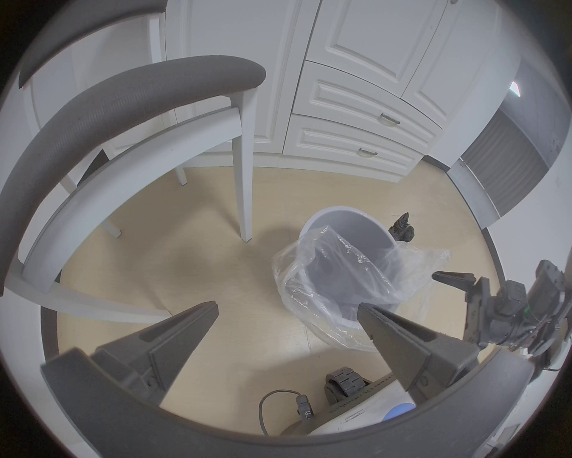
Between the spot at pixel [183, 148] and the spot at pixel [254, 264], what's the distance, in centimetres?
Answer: 37.3 centimetres
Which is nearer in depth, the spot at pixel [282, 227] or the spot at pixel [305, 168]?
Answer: the spot at pixel [282, 227]
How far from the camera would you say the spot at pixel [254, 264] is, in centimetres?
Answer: 45.3 centimetres
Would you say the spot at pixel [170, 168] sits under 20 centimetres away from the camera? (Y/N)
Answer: Y
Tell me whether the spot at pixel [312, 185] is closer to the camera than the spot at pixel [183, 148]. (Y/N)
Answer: N
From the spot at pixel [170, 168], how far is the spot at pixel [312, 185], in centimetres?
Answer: 60.7 centimetres
